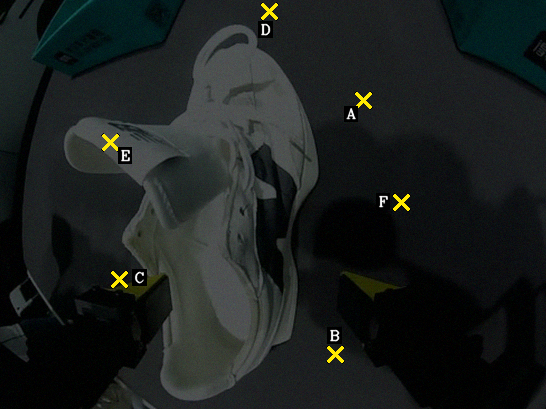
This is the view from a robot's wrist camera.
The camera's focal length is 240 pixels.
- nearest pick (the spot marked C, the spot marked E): spot marked E
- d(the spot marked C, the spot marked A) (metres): 0.380
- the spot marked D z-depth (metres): 0.224
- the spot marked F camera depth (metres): 0.186
